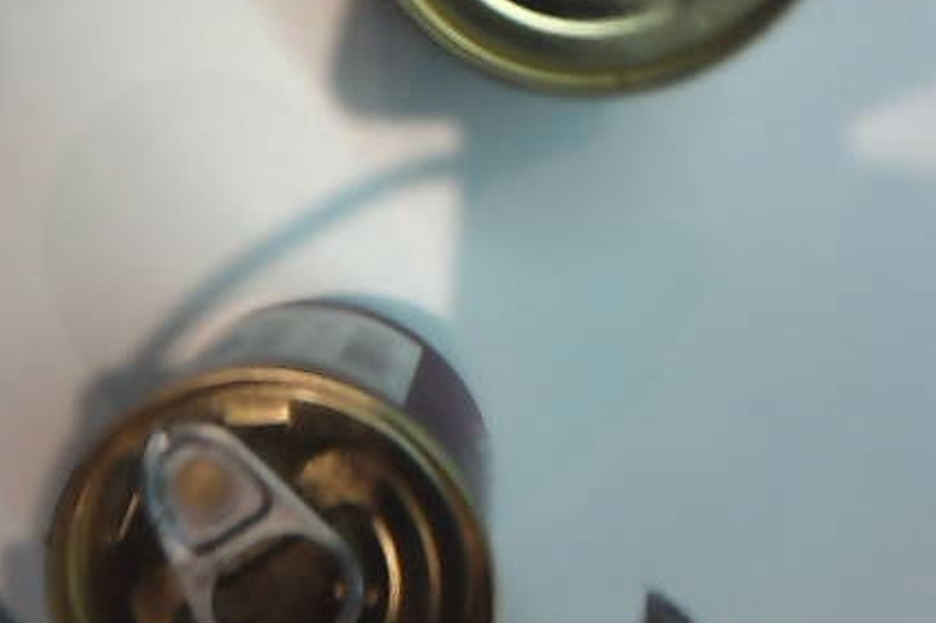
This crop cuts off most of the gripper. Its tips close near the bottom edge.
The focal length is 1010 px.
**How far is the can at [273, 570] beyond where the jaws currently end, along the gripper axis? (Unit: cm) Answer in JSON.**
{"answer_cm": 1.6}

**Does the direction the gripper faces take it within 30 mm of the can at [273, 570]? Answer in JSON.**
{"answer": true}

